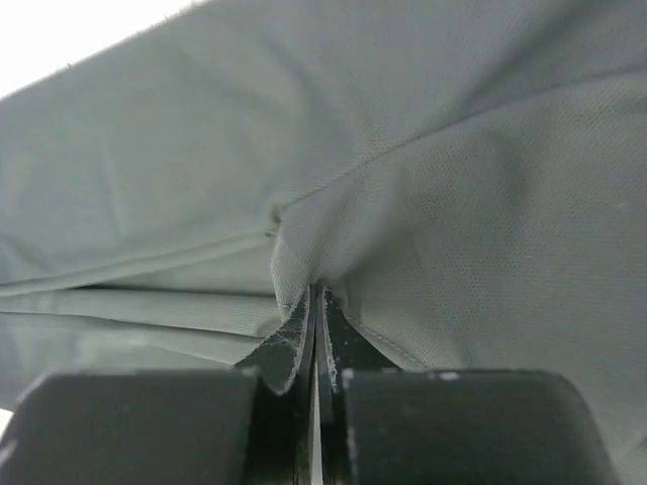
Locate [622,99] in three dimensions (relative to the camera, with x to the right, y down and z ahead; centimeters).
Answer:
(9.2, -4.4, 12.0)

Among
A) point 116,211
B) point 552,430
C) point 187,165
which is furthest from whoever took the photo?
point 116,211

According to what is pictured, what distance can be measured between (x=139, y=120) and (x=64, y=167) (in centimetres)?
6.8

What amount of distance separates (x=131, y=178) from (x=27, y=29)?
0.341 feet

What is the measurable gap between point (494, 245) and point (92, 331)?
0.819 feet

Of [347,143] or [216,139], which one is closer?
[347,143]

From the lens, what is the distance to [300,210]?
0.17 metres

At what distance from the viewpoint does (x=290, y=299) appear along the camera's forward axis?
6.81 inches

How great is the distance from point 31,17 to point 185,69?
10.6 centimetres

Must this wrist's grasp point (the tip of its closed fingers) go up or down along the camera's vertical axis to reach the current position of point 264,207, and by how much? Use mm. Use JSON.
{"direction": "up", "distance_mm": 37}

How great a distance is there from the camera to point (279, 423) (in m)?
0.05

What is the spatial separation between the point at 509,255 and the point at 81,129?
0.23 m

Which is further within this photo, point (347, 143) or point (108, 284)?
point (108, 284)

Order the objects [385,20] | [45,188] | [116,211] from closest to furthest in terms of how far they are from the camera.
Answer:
[385,20] → [116,211] → [45,188]

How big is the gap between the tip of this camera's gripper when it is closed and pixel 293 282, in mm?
23

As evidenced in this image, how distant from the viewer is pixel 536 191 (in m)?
0.14

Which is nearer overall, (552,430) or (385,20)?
(552,430)

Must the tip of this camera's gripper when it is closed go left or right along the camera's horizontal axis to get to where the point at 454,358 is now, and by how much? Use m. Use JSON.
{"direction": "right", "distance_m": 0.055}

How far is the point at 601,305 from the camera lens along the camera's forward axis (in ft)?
0.44

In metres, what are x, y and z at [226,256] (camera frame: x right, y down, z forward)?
(-0.048, 0.006, 0.199)

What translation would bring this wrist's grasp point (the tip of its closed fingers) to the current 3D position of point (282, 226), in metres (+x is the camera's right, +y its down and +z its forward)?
(-0.015, -0.028, 0.024)

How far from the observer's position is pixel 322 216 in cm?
16.4

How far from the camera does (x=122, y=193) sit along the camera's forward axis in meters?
0.22

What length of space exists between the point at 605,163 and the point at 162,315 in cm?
21.7

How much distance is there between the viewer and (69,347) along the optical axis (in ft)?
0.89

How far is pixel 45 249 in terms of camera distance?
0.26 meters

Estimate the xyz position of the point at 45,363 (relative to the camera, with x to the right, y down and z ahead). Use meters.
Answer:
(-0.201, 0.087, 0.285)
